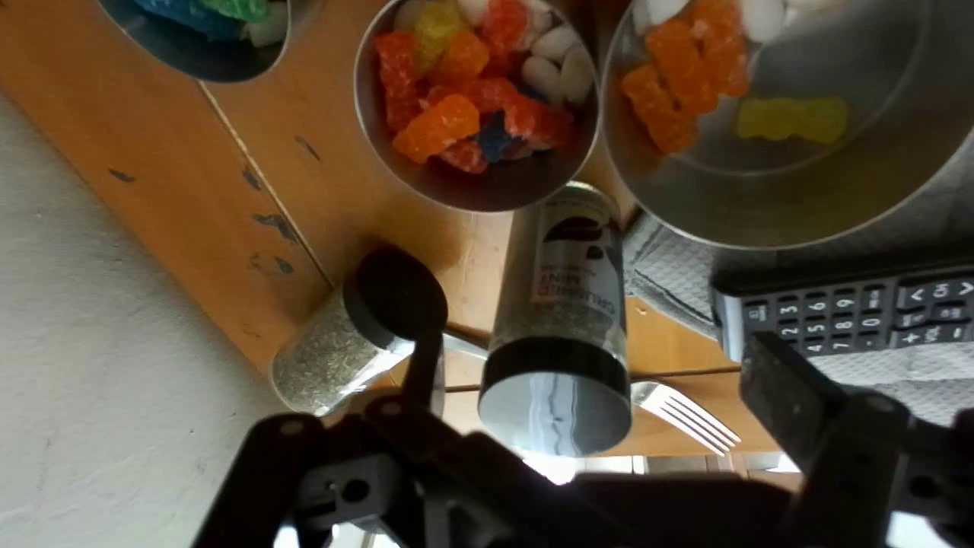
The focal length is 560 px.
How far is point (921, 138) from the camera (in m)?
0.138
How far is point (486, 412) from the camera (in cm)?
16.0
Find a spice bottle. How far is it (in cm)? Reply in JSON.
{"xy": [556, 409], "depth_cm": 15.4}
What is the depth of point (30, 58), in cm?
20.0
